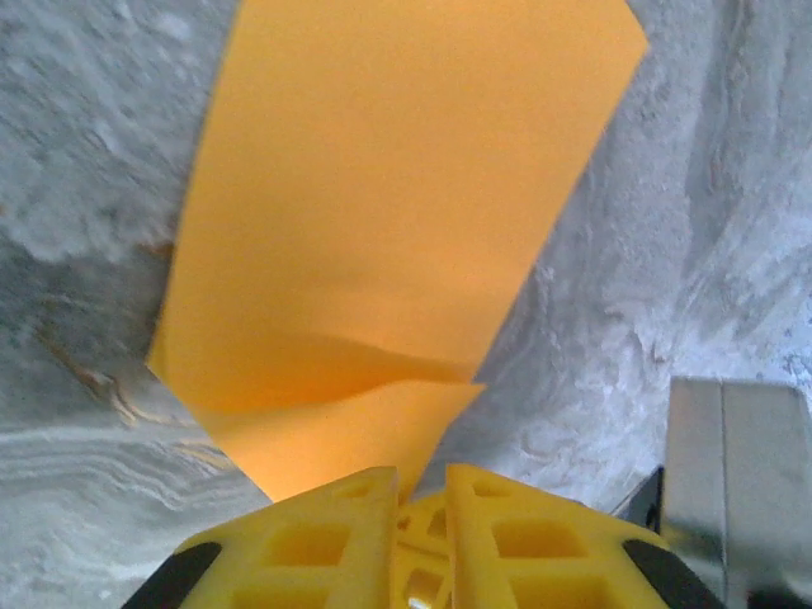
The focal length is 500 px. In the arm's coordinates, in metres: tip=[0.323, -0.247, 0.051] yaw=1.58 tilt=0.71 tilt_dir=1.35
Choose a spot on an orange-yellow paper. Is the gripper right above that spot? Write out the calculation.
Orange-yellow paper: pixel (396, 146)
Where the gripper would land: (320, 389)
Gap right in the picture ~ 0.024 m
Gap up in the picture ~ 0.052 m
Picture right, in the arm's axes = (cos(yaw), sin(yaw)) = (cos(1.58), sin(1.58)) = (-0.009, 1.000)
Picture up, in the arm's axes = (-sin(yaw), cos(yaw)) = (-1.000, -0.009)
Move = gap right * picture right + gap up * picture up = 0.024 * (-0.009, 1.000) + 0.052 * (-1.000, -0.009) = (-0.052, 0.024) m
New position = tip + move = (0.323, -0.247) + (-0.052, 0.024) = (0.271, -0.223) m
Distance to move = sqrt((-0.052)**2 + 0.024**2) = 0.057 m
Lined up (within 0.02 m)? 0.057 >= 0.02, so no
